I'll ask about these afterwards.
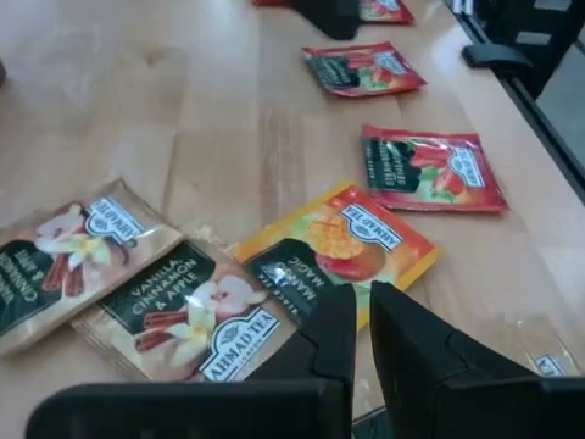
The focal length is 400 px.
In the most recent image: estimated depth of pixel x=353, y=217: 0.19 m.
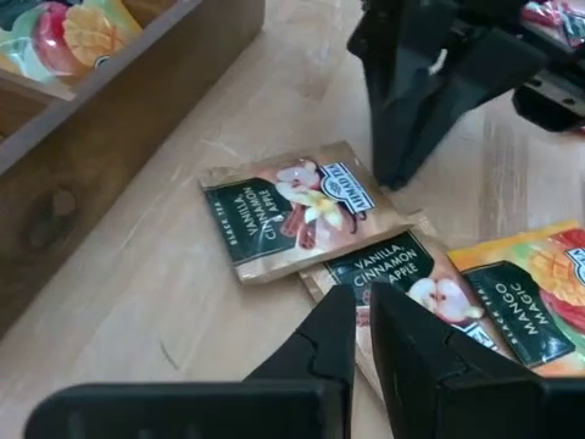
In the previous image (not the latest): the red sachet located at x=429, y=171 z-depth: 0.21 m.
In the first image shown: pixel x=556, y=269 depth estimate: 0.18 m.
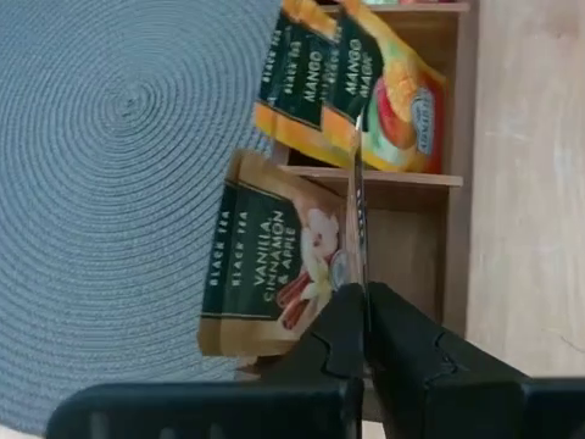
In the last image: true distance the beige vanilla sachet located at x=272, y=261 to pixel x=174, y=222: 0.10 m.
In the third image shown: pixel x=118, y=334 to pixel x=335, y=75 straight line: 0.17 m.
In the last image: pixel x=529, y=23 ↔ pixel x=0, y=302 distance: 0.33 m.
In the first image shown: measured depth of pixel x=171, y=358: 0.15 m.
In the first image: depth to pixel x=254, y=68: 0.28 m.
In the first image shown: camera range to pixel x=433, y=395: 0.06 m.
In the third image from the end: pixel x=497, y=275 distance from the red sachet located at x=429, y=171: 0.07 m.
